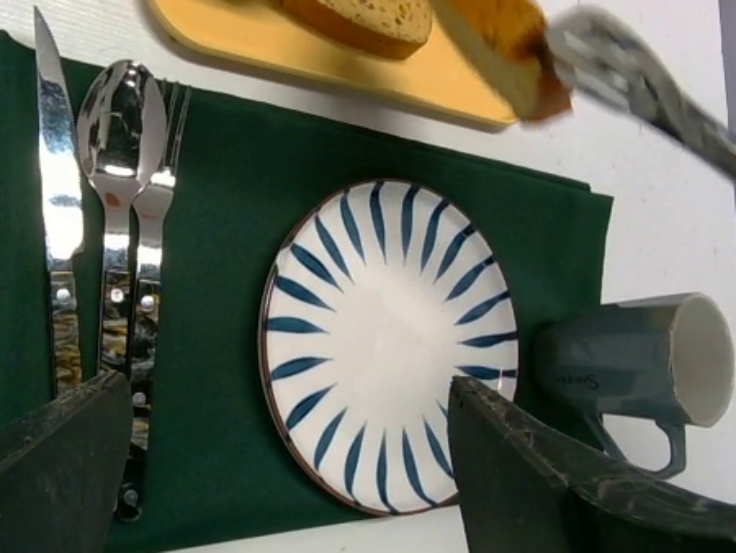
[request] Is the grey mug at pixel (x=651, y=359) found on the right side of the jaws from the camera's view?
[reply] yes
[request] Compared with the jaws, is the yellow tray at pixel (x=218, y=8) on the left or the right?
[reply] left
[request] Out of the bread at pixel (x=494, y=23) and the blue-striped plate at pixel (x=385, y=295), which is closer to the end effector?
[reply] bread
[request] Question for the scene: gripper goes 20 cm ahead in its facing direction — is the yellow tray at pixel (x=218, y=8) still beyond it?
[reply] yes
[request] How much farther forward along the gripper's axis is the grey mug at pixel (x=651, y=359) than the fingertips (centimetres)? Leave out the unit.
[reply] 14.6
